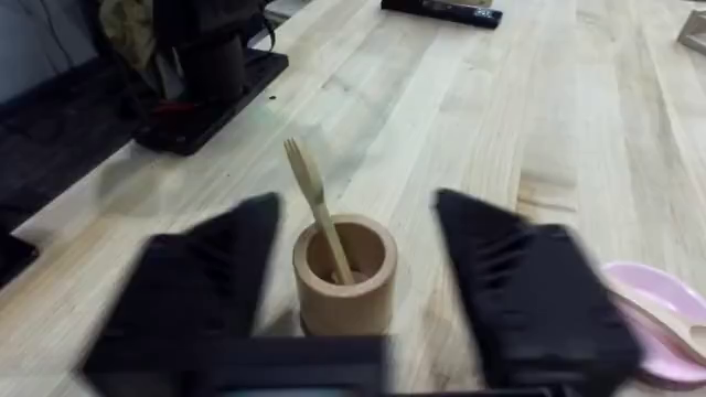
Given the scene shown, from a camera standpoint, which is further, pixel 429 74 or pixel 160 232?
pixel 429 74

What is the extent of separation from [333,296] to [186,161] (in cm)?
23.5

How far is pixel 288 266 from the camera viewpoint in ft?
0.931

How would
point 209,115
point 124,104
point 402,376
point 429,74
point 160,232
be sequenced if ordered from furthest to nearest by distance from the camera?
point 124,104
point 429,74
point 209,115
point 160,232
point 402,376

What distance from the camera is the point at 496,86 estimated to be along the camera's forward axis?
1.539ft

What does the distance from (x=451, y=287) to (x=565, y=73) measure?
35.8 cm

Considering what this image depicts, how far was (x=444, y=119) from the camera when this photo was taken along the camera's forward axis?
0.419 m

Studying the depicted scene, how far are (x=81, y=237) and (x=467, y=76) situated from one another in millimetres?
425

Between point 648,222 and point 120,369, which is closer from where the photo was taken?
point 120,369

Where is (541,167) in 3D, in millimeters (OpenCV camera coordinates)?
(164, -23, 362)

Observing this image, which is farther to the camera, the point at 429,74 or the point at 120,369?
the point at 429,74

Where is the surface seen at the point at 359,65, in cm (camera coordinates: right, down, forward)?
(0.1, -16.0, 50.7)

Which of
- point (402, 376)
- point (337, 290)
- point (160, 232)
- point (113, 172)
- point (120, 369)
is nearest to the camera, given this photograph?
point (120, 369)

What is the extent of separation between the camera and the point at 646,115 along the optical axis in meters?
0.423

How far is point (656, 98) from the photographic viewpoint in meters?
0.448

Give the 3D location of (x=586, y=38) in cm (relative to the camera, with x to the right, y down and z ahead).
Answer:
(32.1, -21.8, 56.6)

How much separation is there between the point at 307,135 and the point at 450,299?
0.217 meters

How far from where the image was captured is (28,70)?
172.5 centimetres

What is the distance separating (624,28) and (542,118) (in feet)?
1.020

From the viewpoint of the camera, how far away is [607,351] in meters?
0.097

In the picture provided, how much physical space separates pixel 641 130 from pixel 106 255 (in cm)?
49.0

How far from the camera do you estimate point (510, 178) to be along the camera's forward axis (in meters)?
0.351

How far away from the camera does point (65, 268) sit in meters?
0.284
